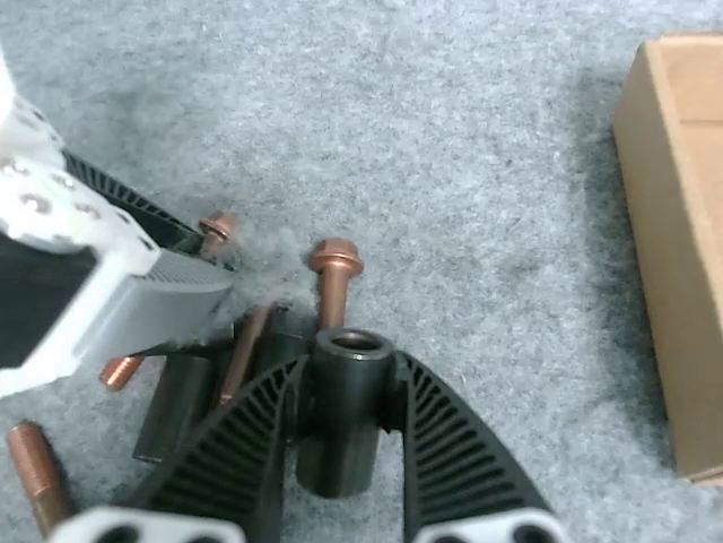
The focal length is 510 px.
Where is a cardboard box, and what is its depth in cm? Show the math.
Location: (669, 113)
Edges: (668, 35), (668, 414)
Size in pixels = 414 − 35 = 379 px
Physical size ≈ 13.3 cm
Distance from the camera = focal length × physical size ÷ size in pixels = 510 × 13.3 ÷ 379 = 17.9 cm
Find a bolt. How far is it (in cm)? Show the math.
Location: (334, 259)
Edges: (333, 237), (343, 320)
Size in pixels = √((343 − 333)² + (320 − 237)²) = 84 px
Physical size ≈ 3.0 cm
Distance from the camera = focal length × physical size ÷ size in pixels = 510 × 3.0 ÷ 84 = 18.2 cm
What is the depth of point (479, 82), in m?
0.23
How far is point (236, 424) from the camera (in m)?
0.10
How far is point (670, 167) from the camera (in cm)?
15.9
